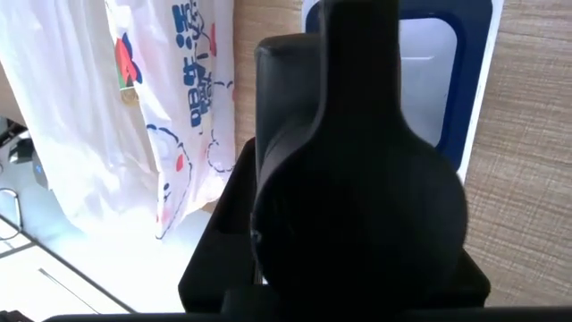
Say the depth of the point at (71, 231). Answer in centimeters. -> 212.5 centimeters.
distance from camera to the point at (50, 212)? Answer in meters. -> 2.245 meters.
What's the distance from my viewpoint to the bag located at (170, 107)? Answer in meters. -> 0.205 meters.
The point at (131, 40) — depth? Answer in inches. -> 7.1 inches.
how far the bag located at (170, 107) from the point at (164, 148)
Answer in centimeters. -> 2.9 centimeters.
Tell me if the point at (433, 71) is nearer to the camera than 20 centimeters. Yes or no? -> Yes.
